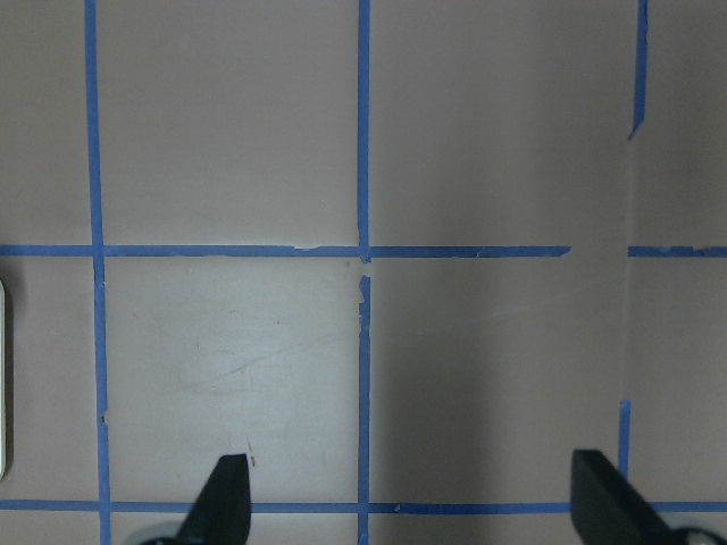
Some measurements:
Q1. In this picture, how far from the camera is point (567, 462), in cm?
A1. Approximately 48.7 cm.

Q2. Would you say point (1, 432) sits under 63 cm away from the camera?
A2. Yep.

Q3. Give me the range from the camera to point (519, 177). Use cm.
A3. Approximately 46.9 cm.

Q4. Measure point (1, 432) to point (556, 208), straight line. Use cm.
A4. Approximately 54.0 cm.

